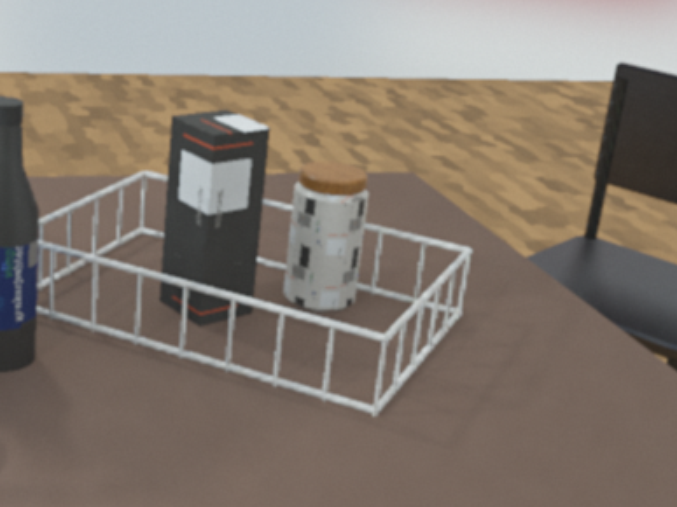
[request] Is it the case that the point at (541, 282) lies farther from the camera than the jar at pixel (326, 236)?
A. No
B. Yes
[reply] B
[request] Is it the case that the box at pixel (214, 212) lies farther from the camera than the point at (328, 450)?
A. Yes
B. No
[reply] A
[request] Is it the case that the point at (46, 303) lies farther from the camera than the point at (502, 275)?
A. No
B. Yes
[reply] A
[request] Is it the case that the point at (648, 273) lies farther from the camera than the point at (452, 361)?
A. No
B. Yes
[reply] B
